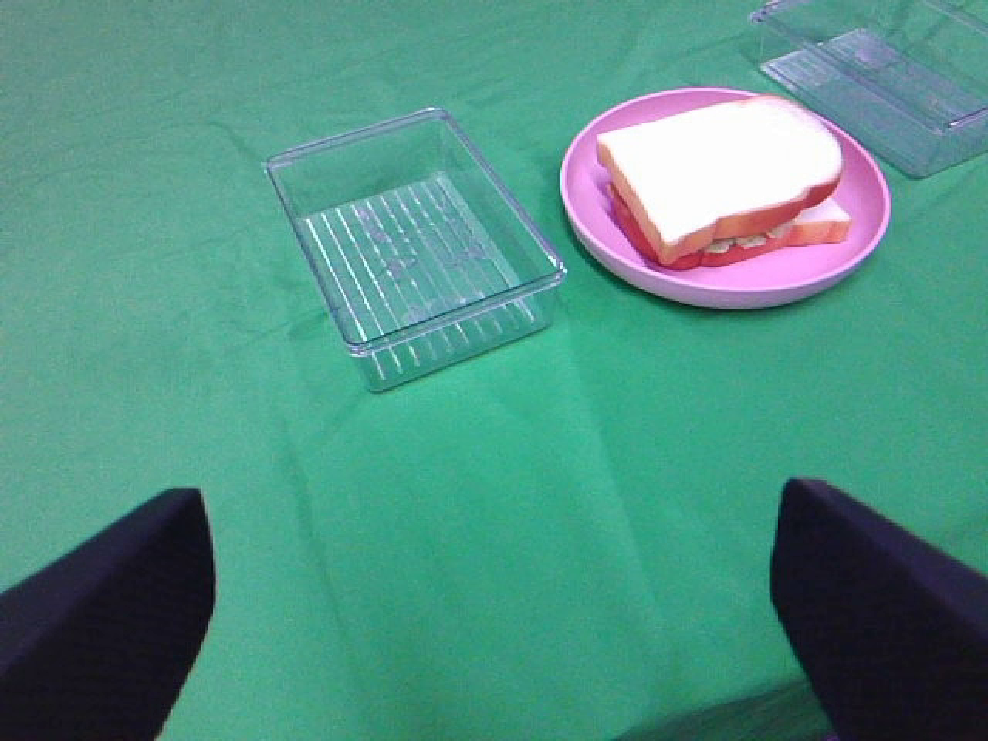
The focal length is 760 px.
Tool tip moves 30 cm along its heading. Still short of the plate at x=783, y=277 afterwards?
yes
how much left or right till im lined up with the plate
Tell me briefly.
Probably 18.8 cm to the right.
